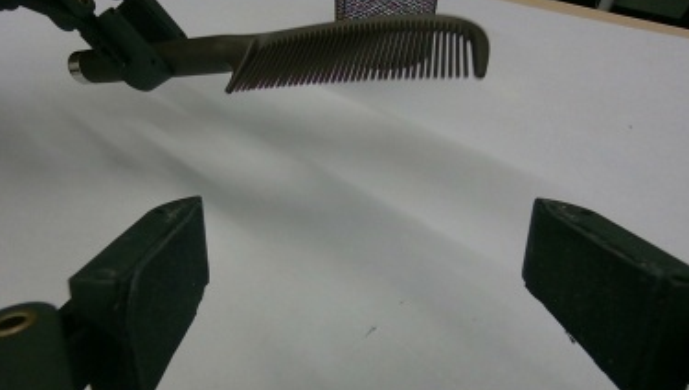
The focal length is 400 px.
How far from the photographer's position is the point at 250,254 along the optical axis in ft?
0.634

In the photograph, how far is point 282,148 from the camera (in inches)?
9.83

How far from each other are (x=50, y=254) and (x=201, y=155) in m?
0.095

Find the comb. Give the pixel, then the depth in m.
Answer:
(355, 50), 0.175 m

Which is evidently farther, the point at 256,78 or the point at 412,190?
the point at 412,190

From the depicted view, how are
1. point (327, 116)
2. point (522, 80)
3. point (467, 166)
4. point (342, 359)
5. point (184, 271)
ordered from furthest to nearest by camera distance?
point (522, 80) > point (327, 116) > point (467, 166) > point (342, 359) > point (184, 271)

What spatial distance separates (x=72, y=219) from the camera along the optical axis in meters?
0.207

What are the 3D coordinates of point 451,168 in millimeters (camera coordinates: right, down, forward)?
(62, -16, 237)

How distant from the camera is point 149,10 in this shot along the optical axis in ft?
0.662

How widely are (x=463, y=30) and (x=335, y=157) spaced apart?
10.6cm

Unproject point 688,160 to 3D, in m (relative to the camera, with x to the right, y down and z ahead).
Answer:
(0.203, -0.020, 0.242)

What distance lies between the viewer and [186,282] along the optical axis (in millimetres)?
81

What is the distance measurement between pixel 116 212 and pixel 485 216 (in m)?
0.197

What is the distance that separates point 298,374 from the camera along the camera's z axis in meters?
0.154

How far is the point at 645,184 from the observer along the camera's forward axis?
0.749 feet

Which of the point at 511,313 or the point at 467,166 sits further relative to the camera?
the point at 467,166

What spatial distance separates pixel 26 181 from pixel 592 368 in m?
0.302

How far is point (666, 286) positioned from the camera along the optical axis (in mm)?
64
